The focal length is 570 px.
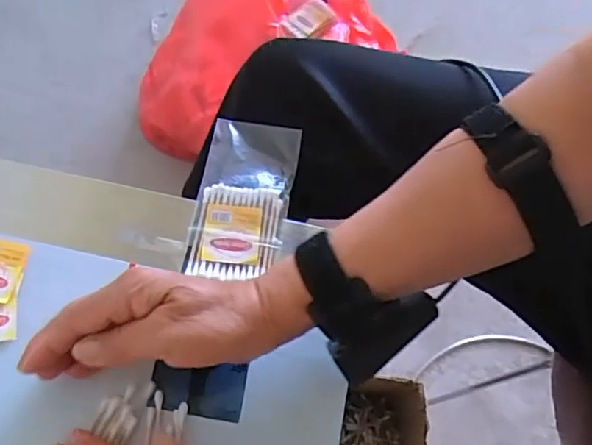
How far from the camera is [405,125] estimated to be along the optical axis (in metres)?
0.409

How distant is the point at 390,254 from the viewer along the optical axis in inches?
11.72

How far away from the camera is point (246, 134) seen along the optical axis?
1.443 ft

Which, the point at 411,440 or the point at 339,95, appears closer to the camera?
the point at 339,95

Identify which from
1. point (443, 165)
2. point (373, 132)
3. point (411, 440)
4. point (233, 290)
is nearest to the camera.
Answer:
point (443, 165)

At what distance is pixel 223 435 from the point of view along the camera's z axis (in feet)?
1.151

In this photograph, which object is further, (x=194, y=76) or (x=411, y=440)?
(x=194, y=76)

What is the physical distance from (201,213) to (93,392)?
0.139 m

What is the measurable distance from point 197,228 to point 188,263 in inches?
1.03

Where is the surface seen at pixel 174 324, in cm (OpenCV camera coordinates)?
(-6.4, 5.3, 29.6)

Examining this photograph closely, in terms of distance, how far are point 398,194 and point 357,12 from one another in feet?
1.916

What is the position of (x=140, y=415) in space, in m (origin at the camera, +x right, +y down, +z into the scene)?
(-0.097, 0.120, 0.347)

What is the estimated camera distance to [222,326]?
30.0cm

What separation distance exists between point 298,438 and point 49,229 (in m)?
0.221

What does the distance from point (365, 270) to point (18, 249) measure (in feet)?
0.791

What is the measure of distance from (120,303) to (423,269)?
165 mm

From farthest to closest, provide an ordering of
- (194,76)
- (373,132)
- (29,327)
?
(194,76), (373,132), (29,327)

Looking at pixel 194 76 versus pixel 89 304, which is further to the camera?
pixel 194 76

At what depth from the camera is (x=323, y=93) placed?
1.388 ft

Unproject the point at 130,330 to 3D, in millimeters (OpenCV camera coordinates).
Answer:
(-89, 58, 302)

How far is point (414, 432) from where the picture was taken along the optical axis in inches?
29.23

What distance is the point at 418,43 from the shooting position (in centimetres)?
112.7

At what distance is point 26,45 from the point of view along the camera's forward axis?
1.013 metres
